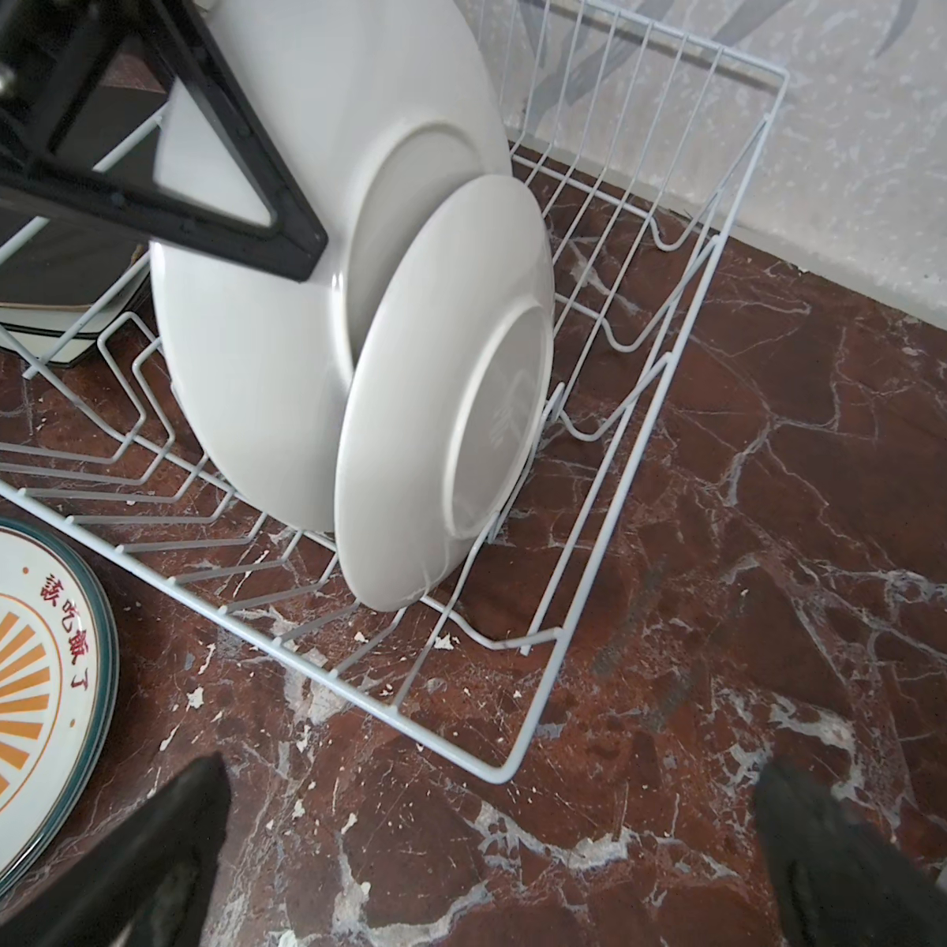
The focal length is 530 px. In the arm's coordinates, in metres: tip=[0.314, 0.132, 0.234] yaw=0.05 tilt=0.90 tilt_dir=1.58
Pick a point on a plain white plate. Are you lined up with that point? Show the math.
Plain white plate: pixel (364, 80)
Going straight down, the gripper lands at: (463, 760)
Offset right in the picture ≈ -0.034 m
Offset up in the picture ≈ 0.180 m
Picture right, in the arm's axes = (cos(yaw), sin(yaw)) = (cos(0.05), sin(0.05)) = (0.999, 0.050)
Picture up, in the arm's axes = (-sin(yaw), cos(yaw)) = (-0.050, 0.999)
Move = offset right × picture right + offset up × picture up = -0.034 × (0.999, 0.050) + 0.180 × (-0.050, 0.999) = (-0.043, 0.178) m
New position = tip + move = (0.314, 0.132) + (-0.043, 0.178) = (0.271, 0.310) m
Distance to move = √((-0.043)² + 0.178²) = 0.183 m
Lined up (within 0.02 m)? 0.183 ≥ 0.02, so no
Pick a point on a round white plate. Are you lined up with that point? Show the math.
Round white plate: pixel (453, 369)
Going straight down, the gripper lands at: (463, 760)
Offset right in the picture ≈ -0.006 m
Offset up in the picture ≈ 0.122 m
Picture right, in the arm's axes = (cos(yaw), sin(yaw)) = (cos(0.05), sin(0.05)) = (0.999, 0.050)
Picture up, in the arm's axes = (-sin(yaw), cos(yaw)) = (-0.050, 0.999)
Move = offset right × picture right + offset up × picture up = -0.006 × (0.999, 0.050) + 0.122 × (-0.050, 0.999) = (-0.012, 0.122) m
New position = tip + move = (0.314, 0.132) + (-0.012, 0.122) = (0.302, 0.254) m
Distance to move = √((-0.012)² + 0.122²) = 0.123 m
Lined up (within 0.02 m)? 0.123 ≥ 0.02, so no
